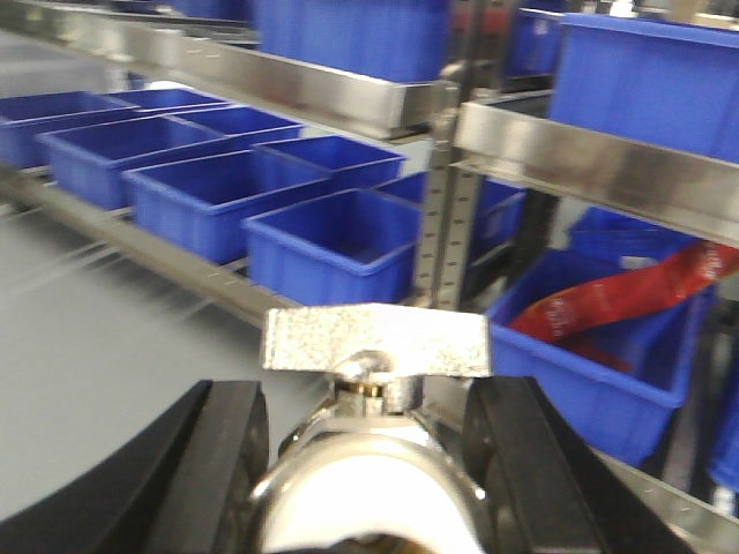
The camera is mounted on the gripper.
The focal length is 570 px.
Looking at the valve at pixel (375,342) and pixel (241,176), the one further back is pixel (241,176).
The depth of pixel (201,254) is 59.8 inches.
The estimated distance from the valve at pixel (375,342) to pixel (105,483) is 1.8 inches.
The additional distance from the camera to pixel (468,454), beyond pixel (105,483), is 1.4 inches.
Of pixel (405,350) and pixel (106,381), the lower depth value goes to pixel (405,350).
